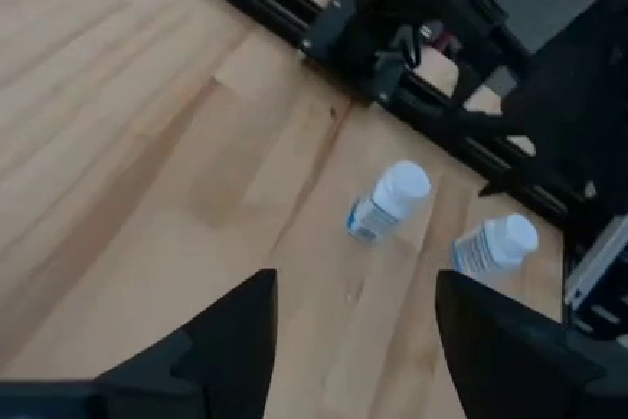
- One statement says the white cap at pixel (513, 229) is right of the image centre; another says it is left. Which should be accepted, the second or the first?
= the first
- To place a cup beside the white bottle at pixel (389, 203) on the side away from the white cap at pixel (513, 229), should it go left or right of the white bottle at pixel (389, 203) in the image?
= left
